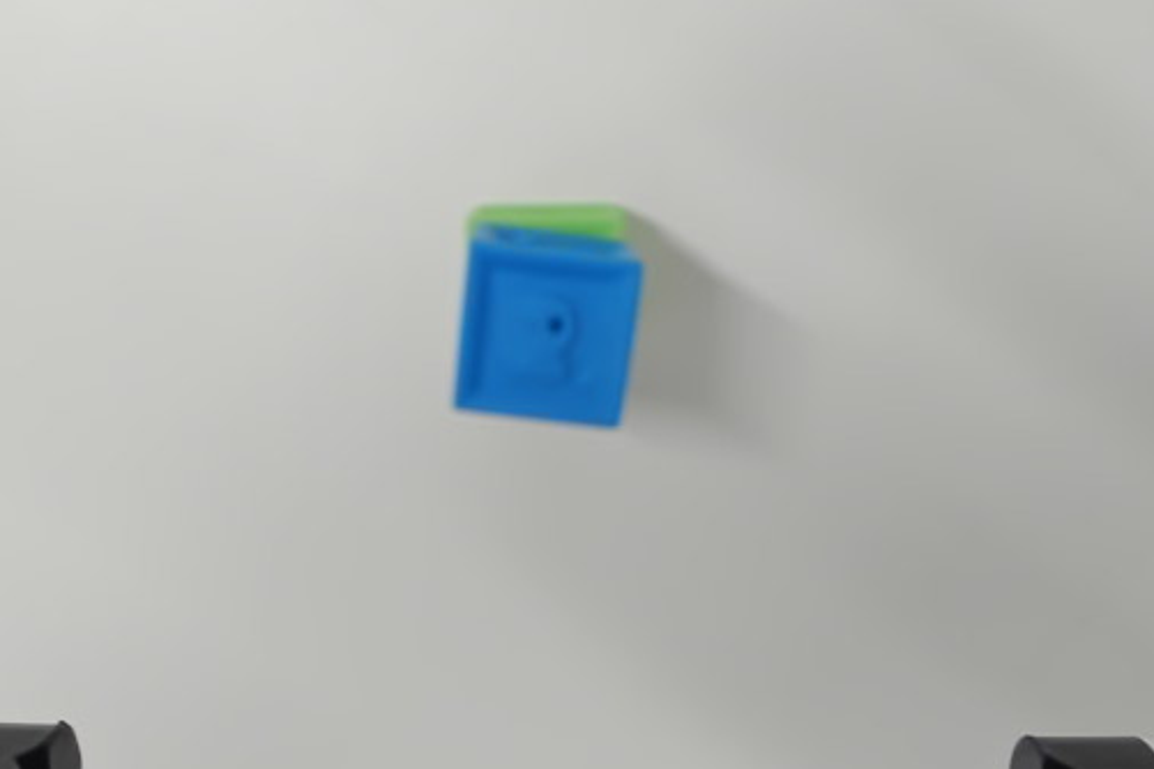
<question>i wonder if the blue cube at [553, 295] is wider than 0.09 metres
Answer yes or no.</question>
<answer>no</answer>
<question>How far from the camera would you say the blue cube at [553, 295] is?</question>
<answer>Maybe 35.7 centimetres.</answer>
